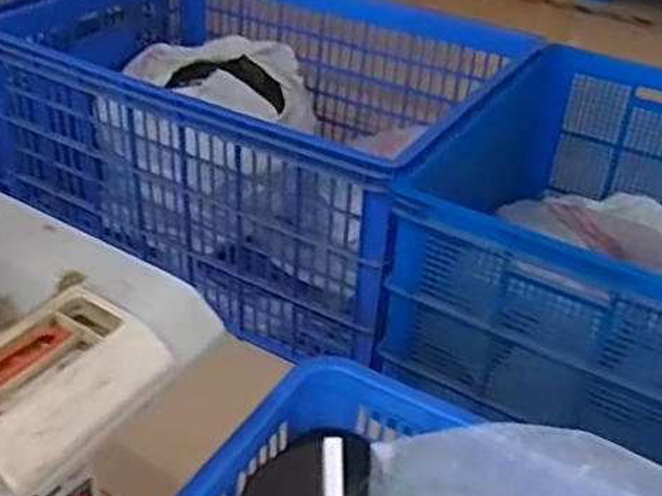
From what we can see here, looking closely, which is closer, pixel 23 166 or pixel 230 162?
pixel 230 162

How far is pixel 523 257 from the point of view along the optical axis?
48.54 inches

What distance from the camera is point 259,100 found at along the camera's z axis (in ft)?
6.314

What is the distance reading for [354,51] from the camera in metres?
2.136

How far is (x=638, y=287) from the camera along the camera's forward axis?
1.155 meters

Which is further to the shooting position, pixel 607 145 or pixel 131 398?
pixel 607 145

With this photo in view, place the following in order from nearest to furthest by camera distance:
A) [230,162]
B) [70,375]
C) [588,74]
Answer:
[70,375]
[230,162]
[588,74]

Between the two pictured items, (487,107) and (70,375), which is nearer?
(70,375)

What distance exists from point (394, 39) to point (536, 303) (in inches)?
42.04

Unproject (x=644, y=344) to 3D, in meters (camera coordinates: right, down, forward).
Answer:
(0.450, 0.138, 1.186)

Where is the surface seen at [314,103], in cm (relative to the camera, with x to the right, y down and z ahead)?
(-4.4, -38.8, 213.8)

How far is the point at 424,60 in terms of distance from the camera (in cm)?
207.4

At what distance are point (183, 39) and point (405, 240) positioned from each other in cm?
130.1

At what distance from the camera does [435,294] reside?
1341 mm

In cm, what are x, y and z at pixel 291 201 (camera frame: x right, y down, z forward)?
(-7.1, -8.6, 146.1)

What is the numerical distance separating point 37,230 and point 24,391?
19.4 centimetres

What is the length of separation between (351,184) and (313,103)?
0.842m

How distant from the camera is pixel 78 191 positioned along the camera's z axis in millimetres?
1782

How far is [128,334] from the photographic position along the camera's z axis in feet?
1.881

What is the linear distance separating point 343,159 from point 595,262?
1.441 ft

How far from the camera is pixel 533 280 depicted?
124.5 centimetres

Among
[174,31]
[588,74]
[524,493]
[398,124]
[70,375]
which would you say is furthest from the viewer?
[174,31]

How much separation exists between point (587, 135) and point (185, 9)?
1.196 meters
